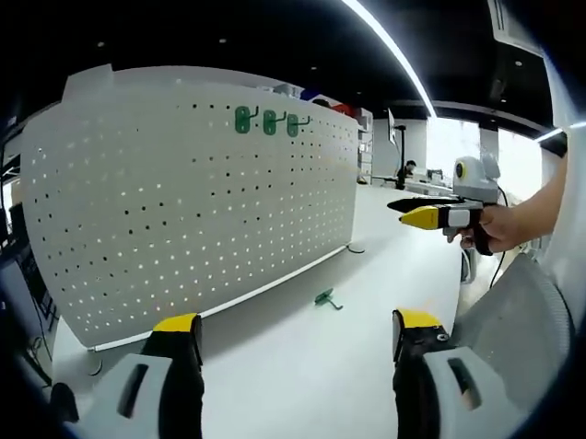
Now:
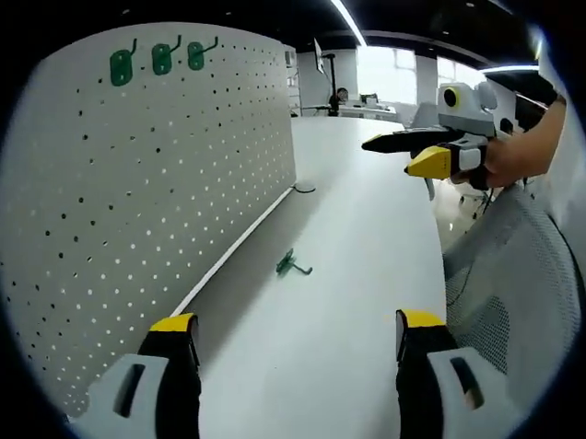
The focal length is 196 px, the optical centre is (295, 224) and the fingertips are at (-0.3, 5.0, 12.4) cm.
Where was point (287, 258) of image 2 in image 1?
[326, 294]
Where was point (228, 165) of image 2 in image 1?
[300, 214]
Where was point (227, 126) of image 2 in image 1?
[306, 184]
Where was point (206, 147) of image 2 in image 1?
[288, 196]
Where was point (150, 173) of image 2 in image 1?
[233, 203]
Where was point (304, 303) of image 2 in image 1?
[328, 328]
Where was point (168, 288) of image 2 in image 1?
[215, 289]
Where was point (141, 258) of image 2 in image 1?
[206, 259]
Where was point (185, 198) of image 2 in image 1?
[258, 229]
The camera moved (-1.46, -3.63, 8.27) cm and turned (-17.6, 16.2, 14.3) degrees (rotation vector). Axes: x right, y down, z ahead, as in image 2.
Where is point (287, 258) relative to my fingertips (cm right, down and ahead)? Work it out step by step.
In image 1: (326, 294)
Lens distortion: too large to triangulate
Estimated depth ≈ 28.9 cm
Right of the camera = (x - centre x) * depth / focal length = (287 - 295) * 28.9 / 196 = -1.2 cm
Down from the camera = (y - centre y) * depth / focal length = (258 - 224) * 28.9 / 196 = 5.0 cm
Offset = (right, down, depth) - fingertips = (-1.2, 5.0, 28.9) - (-0.3, 5.0, 12.4) = (-0.9, 0.0, 16.5) cm
Would closing now pinch that exact spot? no
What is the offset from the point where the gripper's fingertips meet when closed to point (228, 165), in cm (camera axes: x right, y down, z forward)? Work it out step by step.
In image 1: (300, 214)
Lens distortion: too large to triangulate
Estimated depth ≈ 27.6 cm
Right of the camera ≈ -10.2 cm
Down from the camera ≈ -9.1 cm
Offset = (right, down, depth) - fingertips = (-10.2, -9.1, 27.6) - (-0.3, 5.0, 12.4) = (-9.9, -14.1, 15.2) cm
Would closing now pinch that exact spot? no
